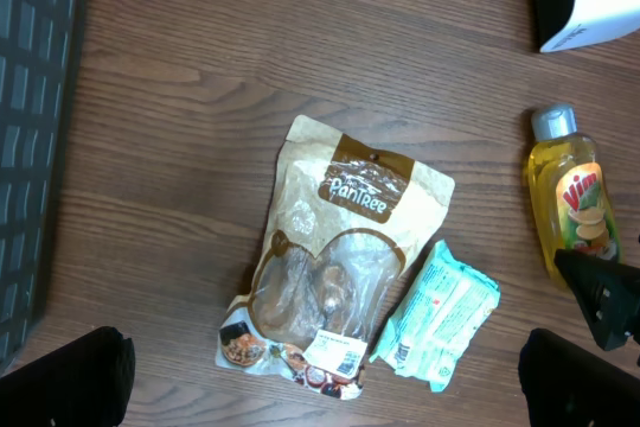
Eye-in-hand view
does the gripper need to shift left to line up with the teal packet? Nope
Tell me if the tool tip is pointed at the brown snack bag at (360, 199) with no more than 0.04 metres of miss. Nope
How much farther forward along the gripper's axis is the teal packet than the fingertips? Approx. 0.198 metres
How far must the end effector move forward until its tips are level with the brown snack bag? Approx. 0.238 metres
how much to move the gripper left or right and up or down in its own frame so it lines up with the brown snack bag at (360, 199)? Right by 0.041 metres, down by 0.064 metres
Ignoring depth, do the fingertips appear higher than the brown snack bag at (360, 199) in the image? Nope
